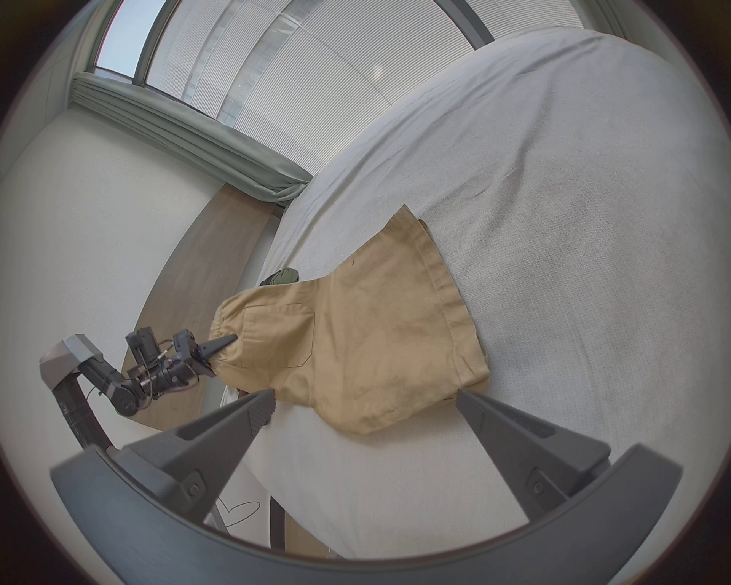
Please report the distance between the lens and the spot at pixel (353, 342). approximately 10.3 inches
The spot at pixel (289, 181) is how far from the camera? approximately 45.6 inches
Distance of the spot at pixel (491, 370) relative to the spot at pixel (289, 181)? approximately 56.2 inches
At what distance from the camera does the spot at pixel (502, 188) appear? approximately 7.3 inches
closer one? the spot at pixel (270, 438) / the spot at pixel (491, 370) the spot at pixel (491, 370)
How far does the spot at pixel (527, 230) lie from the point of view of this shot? approximately 6.0 inches
